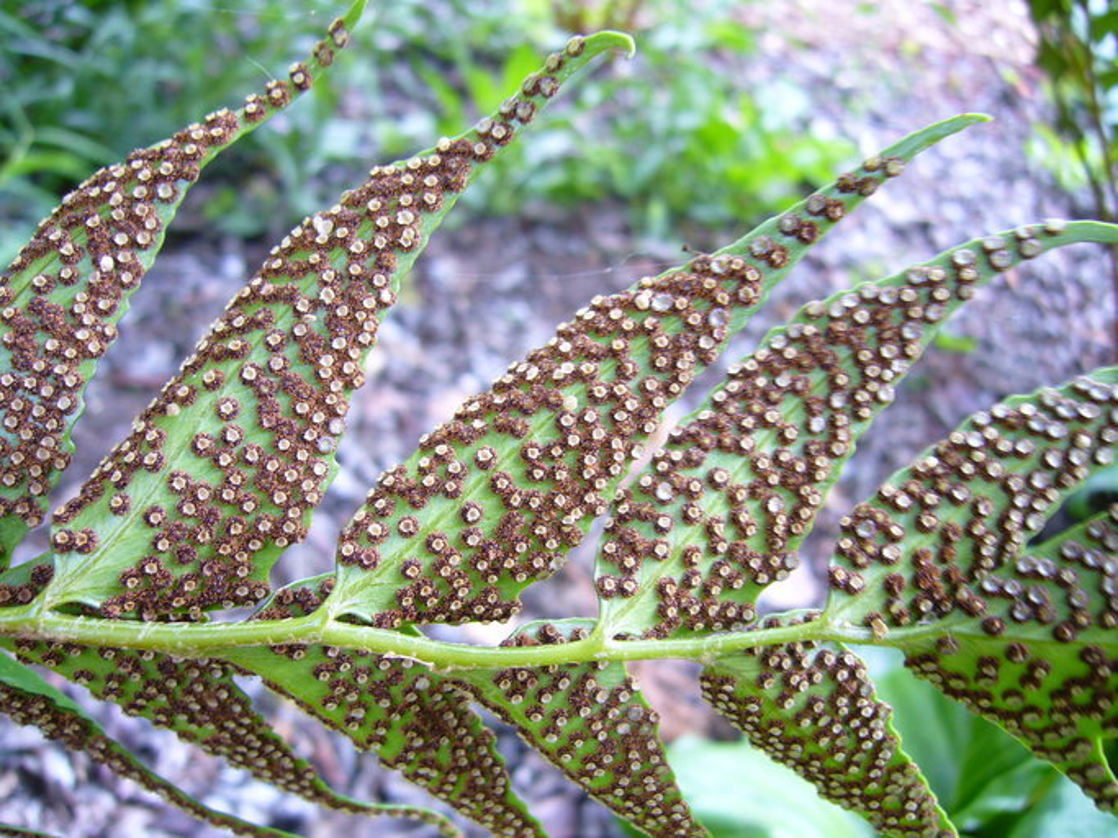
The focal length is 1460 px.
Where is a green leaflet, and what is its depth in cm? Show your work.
Position in the image: (568, 424)
Endpoints: (333, 611), (971, 115)
Size in pixels = √((971 - 333)² + (611 - 115)²) = 808 px
Real size ≈ 8.0 cm
Depth = focal length × real size / size in pixels = 1460 × 8.0 / 808 = 14.5 cm
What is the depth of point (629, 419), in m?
0.144
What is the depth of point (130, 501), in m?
0.141
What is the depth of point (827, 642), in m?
0.145
